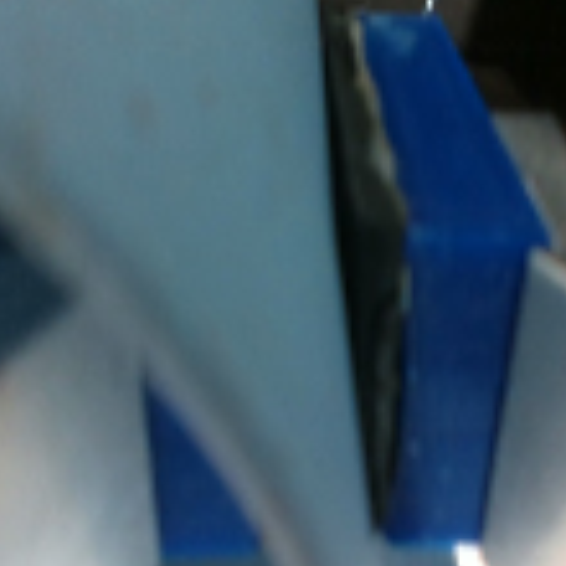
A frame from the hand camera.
Query: What's the camera's distance to the point at [517, 48]? Round it.
Result: 0.60 metres
Query: Camera-to-point at [517, 95] range? Round it.
Result: 0.61 metres
Query: So how far away from us is the point at [527, 120] in this picture? Round it.
Result: 0.62 metres
